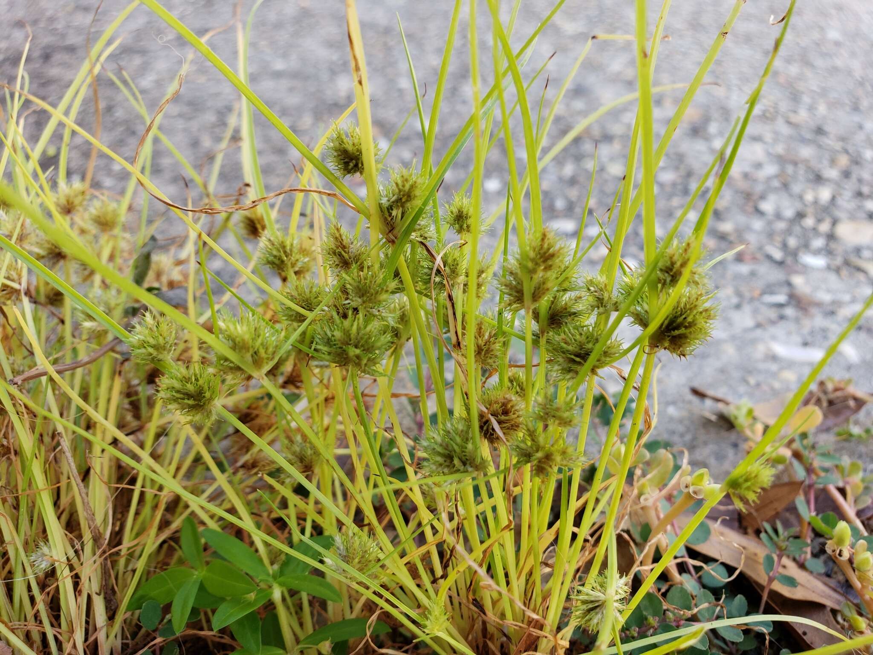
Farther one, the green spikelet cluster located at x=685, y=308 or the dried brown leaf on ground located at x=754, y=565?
the dried brown leaf on ground
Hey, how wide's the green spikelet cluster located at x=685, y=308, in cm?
2.4 centimetres
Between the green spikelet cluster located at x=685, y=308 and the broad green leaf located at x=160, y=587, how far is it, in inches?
6.3 inches
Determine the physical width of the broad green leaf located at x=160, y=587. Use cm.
0.8 centimetres
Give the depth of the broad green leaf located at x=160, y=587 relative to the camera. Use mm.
241 millimetres
